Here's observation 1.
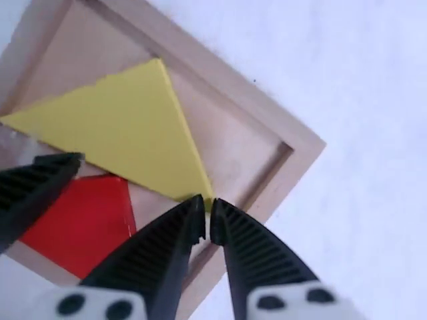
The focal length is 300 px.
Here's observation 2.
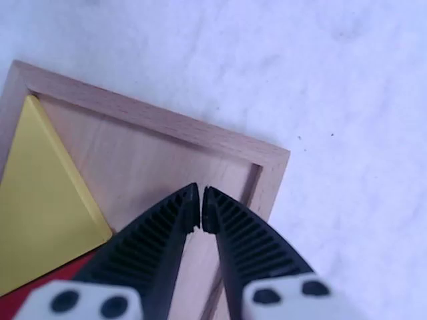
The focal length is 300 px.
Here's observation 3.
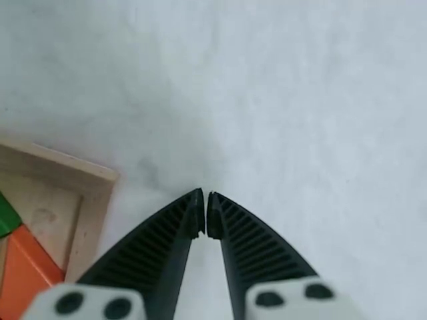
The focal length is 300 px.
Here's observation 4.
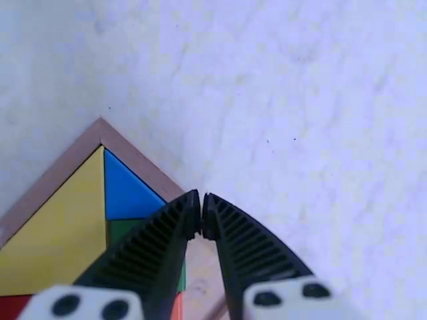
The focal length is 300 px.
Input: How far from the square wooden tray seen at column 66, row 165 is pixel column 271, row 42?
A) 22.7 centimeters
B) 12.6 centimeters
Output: B
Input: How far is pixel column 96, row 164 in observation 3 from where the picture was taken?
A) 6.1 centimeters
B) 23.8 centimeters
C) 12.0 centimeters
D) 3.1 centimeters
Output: C
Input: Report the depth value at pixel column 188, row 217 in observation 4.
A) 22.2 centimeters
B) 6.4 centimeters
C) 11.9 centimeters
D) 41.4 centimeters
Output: C
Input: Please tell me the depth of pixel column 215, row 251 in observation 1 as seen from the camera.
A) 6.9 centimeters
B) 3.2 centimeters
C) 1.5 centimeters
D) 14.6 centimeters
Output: D
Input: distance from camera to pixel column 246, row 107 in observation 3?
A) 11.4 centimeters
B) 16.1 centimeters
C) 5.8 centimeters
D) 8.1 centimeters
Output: A
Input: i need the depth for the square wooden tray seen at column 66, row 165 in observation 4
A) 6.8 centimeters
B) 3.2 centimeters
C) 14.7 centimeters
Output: C
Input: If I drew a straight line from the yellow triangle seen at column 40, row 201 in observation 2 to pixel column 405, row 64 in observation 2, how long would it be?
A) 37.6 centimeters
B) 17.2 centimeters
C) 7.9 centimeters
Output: B
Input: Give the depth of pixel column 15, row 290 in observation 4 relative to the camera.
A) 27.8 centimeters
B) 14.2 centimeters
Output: B
